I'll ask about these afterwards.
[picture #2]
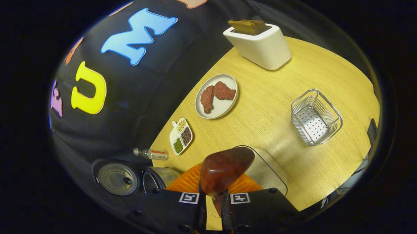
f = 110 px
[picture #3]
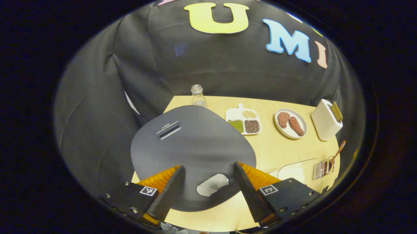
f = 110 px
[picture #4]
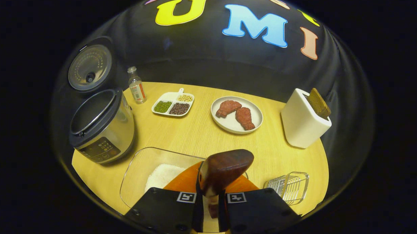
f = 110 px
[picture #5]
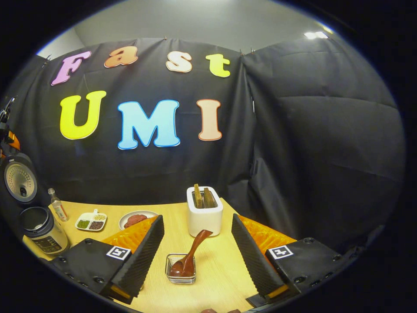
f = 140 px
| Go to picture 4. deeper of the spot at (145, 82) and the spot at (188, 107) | The spot at (145, 82). |
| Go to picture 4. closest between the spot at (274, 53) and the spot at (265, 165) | The spot at (265, 165). |
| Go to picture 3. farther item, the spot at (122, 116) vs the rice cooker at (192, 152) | The spot at (122, 116). |
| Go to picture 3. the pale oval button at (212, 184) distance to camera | 128mm. |
